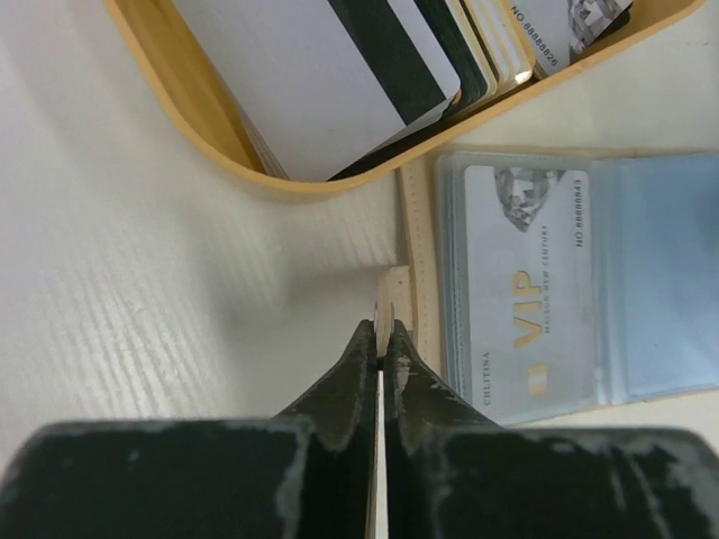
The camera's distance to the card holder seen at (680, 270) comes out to 19 cm.
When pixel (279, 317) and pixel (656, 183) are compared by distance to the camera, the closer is pixel (279, 317).
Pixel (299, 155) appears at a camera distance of 14 cm.
